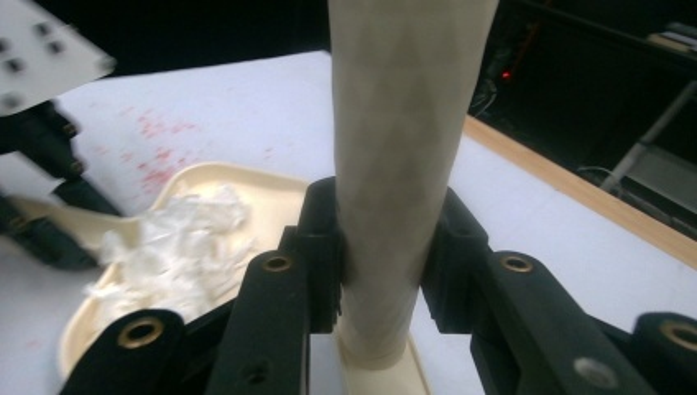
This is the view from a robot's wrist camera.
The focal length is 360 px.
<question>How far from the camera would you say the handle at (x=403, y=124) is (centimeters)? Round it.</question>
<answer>6 centimeters</answer>
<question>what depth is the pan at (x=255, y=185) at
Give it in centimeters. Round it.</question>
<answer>29 centimeters</answer>
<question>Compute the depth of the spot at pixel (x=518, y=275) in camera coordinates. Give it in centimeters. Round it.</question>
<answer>7 centimeters</answer>
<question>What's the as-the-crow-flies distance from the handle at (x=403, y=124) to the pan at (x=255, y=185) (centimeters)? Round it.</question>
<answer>25 centimeters</answer>
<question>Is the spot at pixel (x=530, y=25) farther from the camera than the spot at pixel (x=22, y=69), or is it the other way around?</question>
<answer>the spot at pixel (x=530, y=25)</answer>
